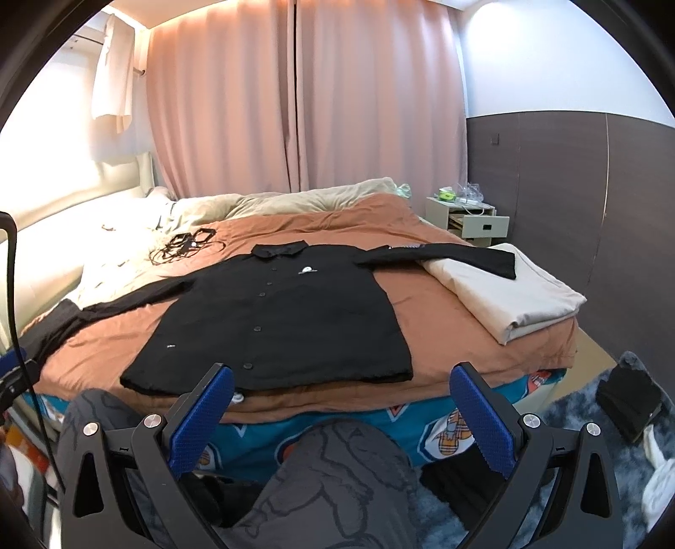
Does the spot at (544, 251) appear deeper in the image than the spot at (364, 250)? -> Yep
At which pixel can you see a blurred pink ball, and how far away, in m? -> Not in this picture
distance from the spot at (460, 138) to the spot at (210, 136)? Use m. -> 1.95
